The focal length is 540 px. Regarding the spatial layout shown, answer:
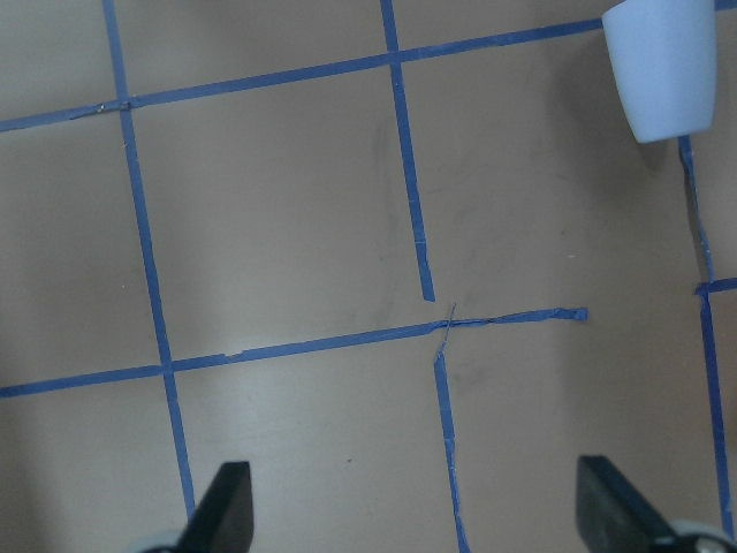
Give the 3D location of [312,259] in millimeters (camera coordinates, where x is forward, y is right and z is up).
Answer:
(475, -51, 17)

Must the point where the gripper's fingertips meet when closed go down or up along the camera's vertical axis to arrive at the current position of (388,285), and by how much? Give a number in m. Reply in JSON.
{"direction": "up", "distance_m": 0.052}

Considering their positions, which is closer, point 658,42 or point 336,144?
point 658,42

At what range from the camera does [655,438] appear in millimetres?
473

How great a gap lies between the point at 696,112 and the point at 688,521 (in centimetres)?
35.2

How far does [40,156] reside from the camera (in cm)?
47.9

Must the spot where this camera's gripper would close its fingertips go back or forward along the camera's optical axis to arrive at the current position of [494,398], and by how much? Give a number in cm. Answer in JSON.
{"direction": "forward", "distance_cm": 31.5}

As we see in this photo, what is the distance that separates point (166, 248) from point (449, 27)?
1.036 feet

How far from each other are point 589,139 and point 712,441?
11.34 inches

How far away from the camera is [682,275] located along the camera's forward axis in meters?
0.465

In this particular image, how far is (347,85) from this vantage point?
1.531ft

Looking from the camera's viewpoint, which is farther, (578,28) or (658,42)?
(578,28)

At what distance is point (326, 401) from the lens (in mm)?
481

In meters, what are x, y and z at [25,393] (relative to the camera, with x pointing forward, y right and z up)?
(0.491, -0.317, -0.106)

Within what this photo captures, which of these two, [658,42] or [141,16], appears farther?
[141,16]

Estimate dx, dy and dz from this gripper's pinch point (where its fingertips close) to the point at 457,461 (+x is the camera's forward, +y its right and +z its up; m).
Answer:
(0.319, 0.067, -0.106)

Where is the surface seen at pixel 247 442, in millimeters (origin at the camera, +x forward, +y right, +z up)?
(486, -112, -149)

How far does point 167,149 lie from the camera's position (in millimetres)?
475

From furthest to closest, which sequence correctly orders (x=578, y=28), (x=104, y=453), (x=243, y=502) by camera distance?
(x=104, y=453) → (x=578, y=28) → (x=243, y=502)

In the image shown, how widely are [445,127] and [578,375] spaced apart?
247 millimetres

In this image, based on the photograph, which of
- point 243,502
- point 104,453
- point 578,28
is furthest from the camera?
point 104,453

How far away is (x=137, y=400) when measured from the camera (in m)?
0.488

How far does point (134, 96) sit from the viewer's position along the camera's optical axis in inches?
18.64

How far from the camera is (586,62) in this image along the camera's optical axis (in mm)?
461

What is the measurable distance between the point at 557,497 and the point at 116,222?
46.6 cm

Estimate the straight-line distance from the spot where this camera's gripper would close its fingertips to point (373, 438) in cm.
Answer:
33.2

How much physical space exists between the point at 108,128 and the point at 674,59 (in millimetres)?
467
